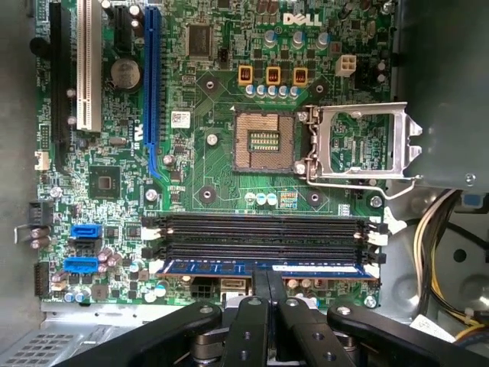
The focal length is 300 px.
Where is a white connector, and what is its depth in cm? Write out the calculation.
Position in the image: (89, 37)
Opposite edges: (77, 65), (101, 66)
Apparent size = √((101 − 77)² + (66 − 65)²) = 24 px
Actual size ≈ 1.5 cm
Depth = focal length × actual size ÷ apparent size = 300 × 1.5 ÷ 24 = 18.8 cm
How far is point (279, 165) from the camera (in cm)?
20.8
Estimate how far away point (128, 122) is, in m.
0.21
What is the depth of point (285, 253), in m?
0.21
